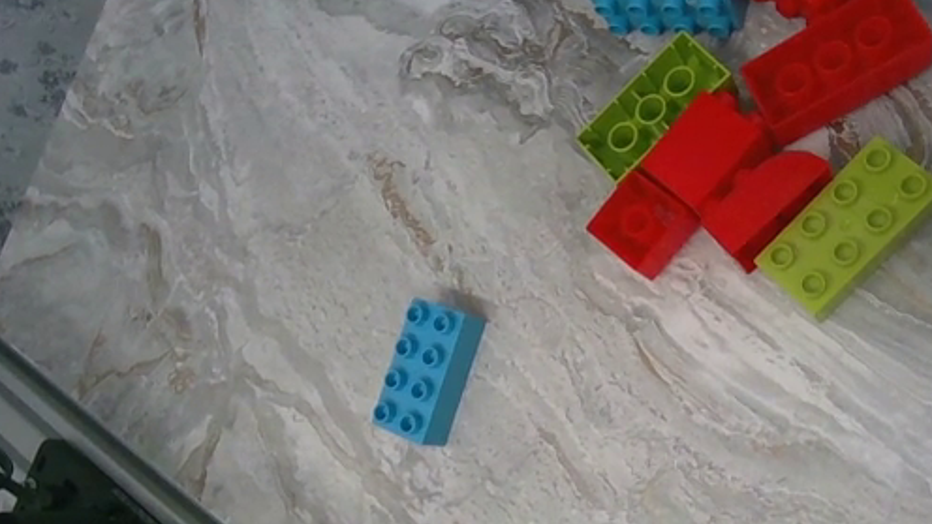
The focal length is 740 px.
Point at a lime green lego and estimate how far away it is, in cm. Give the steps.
Position in the image: (876, 201)
Endpoints: (788, 292), (914, 163)
Size in the image = sqrt((914 - 788)^2 + (292 - 163)^2) = 180 px
True size: about 6.3 cm
Distance from the camera = focal length * true size / size in the image = 740 * 6.3 / 180 = 25.9 cm
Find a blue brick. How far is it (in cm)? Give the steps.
Position in the image: (438, 339)
Endpoints: (406, 437), (449, 309)
Size in the image = sqrt((449 - 406)^2 + (437 - 309)^2) = 135 px
True size: about 6.2 cm
Distance from the camera = focal length * true size / size in the image = 740 * 6.2 / 135 = 34.0 cm
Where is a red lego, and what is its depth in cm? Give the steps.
Position in the image: (859, 51)
Endpoints: (816, 21), (864, 104)
Size in the image = sqrt((864 - 816)^2 + (104 - 21)^2) = 96 px
True size: about 3.7 cm
Distance from the camera = focal length * true size / size in the image = 740 * 3.7 / 96 = 28.5 cm
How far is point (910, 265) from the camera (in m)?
0.275
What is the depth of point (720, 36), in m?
0.317
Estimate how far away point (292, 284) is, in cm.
40.9
